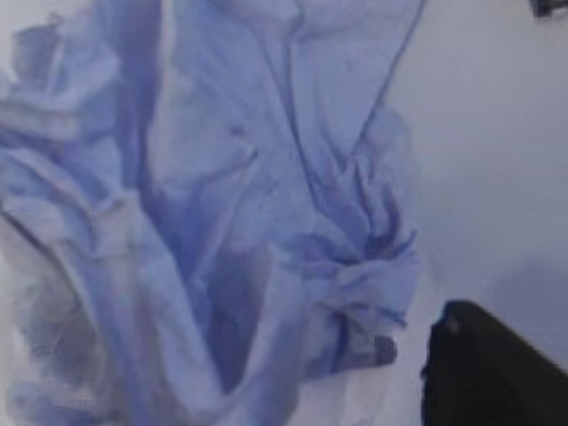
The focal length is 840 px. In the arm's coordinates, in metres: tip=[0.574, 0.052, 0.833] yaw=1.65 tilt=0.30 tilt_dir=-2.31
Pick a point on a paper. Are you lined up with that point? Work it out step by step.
Paper: at (192, 142)
Spot straight below the gripper: (197, 329)
Error right in the picture ≈ 0.000 m
Error up in the picture ≈ 0.029 m
Picture right, in the arm's axes = (cos(yaw), sin(yaw)) = (cos(1.65), sin(1.65)) = (-0.079, 0.997)
Picture up, in the arm's axes = (-sin(yaw), cos(yaw)) = (-0.997, -0.079)
Move = error right · picture right + error up · picture up = 0.000 · (-0.079, 0.997) + 0.029 · (-0.997, -0.079) = (-0.029, -0.002) m
Target = tip + move = (0.574, 0.052) + (-0.029, -0.002) = (0.545, 0.050) m
Distance to move = √((-0.029)² + (-0.002)²) = 0.029 m
Lined up (within 0.02 m)? 0.029 ≥ 0.02, so no
